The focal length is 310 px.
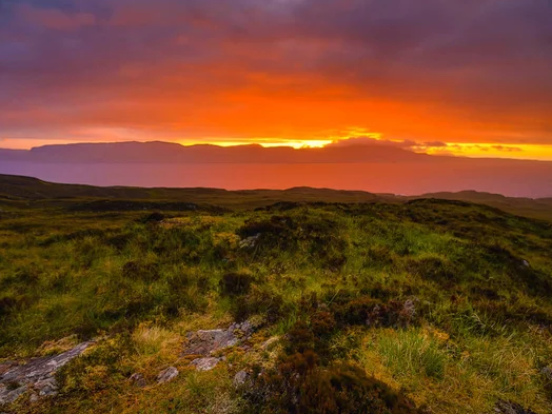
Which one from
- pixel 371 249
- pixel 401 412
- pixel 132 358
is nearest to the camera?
pixel 401 412

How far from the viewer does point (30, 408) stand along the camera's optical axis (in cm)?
496

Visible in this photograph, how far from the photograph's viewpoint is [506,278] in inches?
499

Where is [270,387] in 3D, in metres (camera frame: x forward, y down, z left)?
(4.77, 2.76, 0.10)

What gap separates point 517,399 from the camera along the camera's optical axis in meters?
4.89

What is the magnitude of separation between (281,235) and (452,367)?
9.06m

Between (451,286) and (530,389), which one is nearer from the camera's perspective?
(530,389)

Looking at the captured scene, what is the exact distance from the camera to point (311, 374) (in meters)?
4.77

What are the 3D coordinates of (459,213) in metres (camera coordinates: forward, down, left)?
(32.90, 0.69, -18.94)

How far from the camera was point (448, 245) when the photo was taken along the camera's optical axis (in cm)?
1553

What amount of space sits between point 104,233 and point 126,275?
235 inches

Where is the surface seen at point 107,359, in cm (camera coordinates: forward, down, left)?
(614, 307, 337)

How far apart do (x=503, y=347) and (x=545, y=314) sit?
308 centimetres

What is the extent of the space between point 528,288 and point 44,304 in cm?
1706

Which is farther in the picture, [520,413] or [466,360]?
[466,360]

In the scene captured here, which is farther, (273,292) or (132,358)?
(273,292)

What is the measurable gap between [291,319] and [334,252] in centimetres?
616

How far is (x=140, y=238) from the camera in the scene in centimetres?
1416

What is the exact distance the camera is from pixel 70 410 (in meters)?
4.89

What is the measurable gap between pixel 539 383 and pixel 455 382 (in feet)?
5.04

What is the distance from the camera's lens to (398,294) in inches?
343

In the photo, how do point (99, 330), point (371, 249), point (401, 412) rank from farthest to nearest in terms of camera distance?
point (371, 249) → point (99, 330) → point (401, 412)

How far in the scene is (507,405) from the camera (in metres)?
4.79
